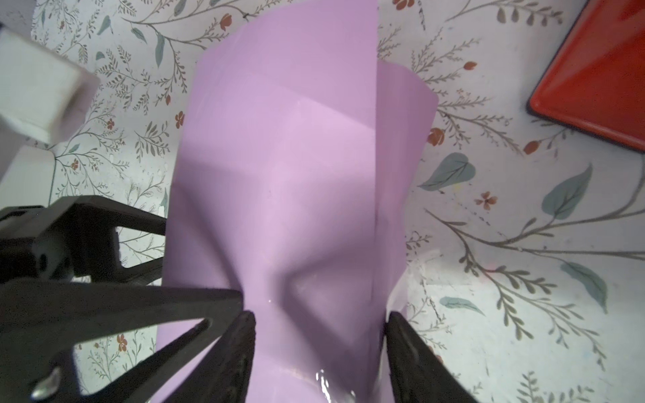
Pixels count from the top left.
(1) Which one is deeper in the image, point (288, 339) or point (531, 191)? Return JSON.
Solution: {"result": "point (531, 191)"}
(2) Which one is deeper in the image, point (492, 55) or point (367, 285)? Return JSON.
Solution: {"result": "point (492, 55)"}
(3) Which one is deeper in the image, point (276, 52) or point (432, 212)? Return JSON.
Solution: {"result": "point (432, 212)"}
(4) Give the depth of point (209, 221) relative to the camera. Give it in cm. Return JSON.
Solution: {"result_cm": 12.0}
